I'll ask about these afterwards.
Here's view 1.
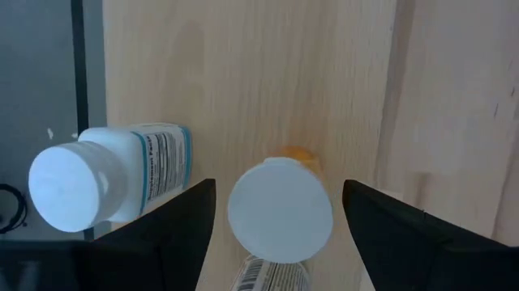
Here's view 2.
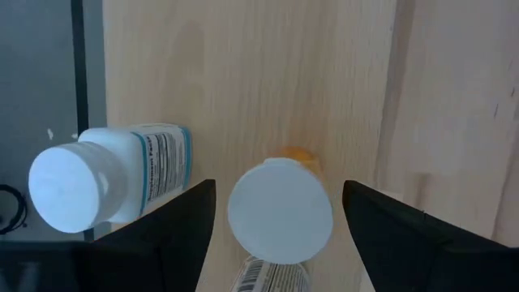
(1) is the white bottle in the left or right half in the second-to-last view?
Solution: left
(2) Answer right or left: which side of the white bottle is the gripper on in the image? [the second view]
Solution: right
